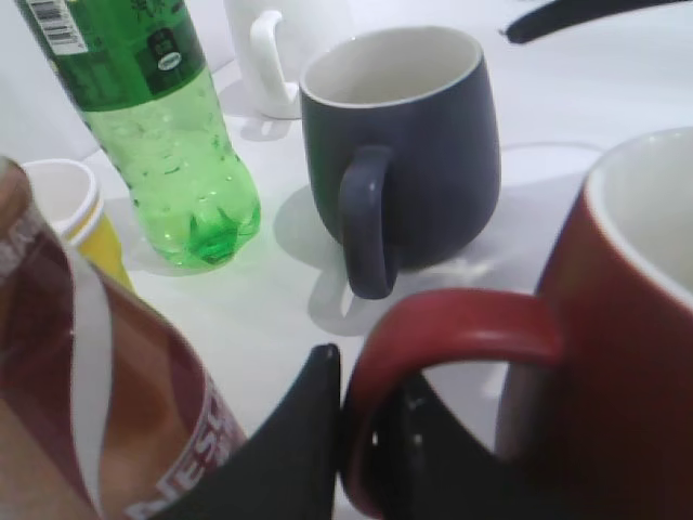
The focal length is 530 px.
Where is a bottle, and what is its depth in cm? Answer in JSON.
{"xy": [126, 59], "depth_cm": 20.5}
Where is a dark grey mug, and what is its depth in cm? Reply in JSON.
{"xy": [401, 130], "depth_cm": 19.9}
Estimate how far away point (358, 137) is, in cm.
20.4
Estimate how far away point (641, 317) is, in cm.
7.5
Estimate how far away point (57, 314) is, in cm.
10.2
